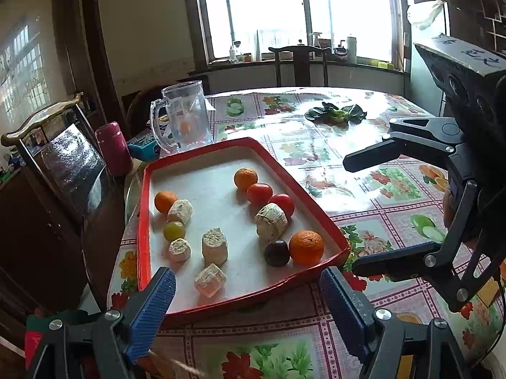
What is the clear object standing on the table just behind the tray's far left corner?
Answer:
It is a transparent pitcher or jug with a handle.
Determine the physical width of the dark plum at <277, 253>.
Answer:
Around 2.5 centimeters, I'd say.
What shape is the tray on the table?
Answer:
Rectangular with rounded corners
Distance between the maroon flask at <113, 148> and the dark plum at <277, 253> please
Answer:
Straight line: 46.1 centimeters.
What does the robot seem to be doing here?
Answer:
It seems to be getting ready to pick up or sort the fruit and other small items on the table.
